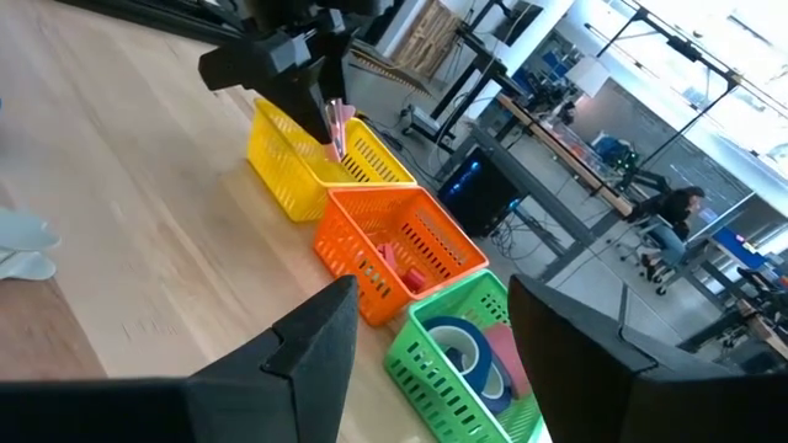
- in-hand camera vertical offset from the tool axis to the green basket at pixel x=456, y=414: down: 15.4 centimeters
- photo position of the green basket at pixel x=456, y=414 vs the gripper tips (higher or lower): lower
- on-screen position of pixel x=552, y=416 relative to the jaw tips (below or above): below
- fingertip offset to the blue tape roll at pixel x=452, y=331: right: 2.7 centimeters, down: 13.1 centimeters, forward: 16.1 centimeters
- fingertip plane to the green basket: 10.3 centimeters
